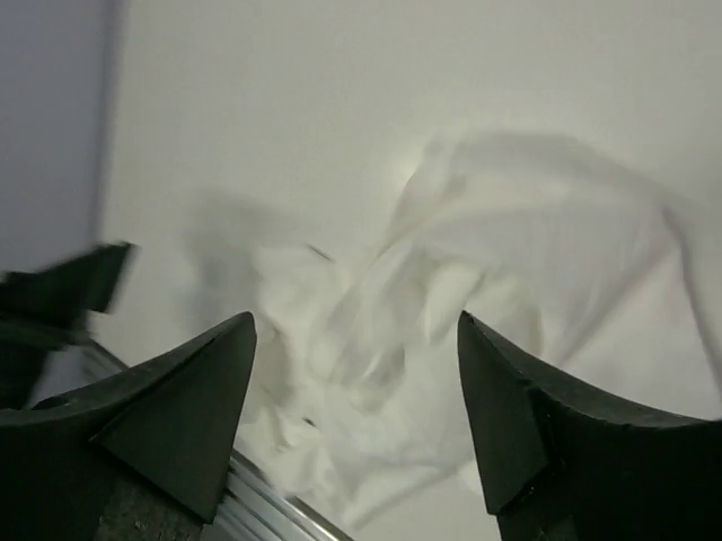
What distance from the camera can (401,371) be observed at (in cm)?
41.2

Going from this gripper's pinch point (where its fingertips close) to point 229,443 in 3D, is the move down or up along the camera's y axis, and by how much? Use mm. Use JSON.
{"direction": "down", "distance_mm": 31}

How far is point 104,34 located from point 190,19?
5.11 inches

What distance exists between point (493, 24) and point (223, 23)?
0.403 metres

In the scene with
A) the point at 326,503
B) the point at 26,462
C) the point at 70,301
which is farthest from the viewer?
the point at 326,503

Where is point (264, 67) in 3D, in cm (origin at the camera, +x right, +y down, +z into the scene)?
(-13.0, -24.9, 54.4)

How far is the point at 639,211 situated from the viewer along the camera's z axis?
0.301m

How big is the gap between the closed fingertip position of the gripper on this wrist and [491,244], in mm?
242

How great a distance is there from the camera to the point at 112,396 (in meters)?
0.079

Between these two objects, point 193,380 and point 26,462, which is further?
point 193,380

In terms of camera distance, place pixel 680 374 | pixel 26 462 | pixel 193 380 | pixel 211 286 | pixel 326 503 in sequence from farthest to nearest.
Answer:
pixel 211 286, pixel 326 503, pixel 680 374, pixel 193 380, pixel 26 462

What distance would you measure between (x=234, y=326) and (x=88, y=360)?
0.777 m

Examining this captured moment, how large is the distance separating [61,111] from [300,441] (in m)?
0.576

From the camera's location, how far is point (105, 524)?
0.233 feet

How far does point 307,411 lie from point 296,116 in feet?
1.092

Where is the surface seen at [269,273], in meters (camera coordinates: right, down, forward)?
(-0.120, 0.006, 0.528)

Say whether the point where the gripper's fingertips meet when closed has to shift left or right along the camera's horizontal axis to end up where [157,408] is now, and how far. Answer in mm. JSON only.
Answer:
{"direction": "left", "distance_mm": 34}

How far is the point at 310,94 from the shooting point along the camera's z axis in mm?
495

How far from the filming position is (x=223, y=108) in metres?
0.594

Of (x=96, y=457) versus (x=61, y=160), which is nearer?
(x=96, y=457)

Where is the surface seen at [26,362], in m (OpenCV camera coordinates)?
(-0.278, 0.076, 0.354)

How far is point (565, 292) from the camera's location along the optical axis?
0.329m

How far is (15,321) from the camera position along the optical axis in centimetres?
34.6

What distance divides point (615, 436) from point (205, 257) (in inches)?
24.19

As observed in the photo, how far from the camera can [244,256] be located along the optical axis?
558 millimetres

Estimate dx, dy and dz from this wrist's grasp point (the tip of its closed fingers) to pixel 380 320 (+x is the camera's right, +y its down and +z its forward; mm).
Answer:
(15, 32, 279)

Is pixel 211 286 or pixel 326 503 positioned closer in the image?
pixel 326 503
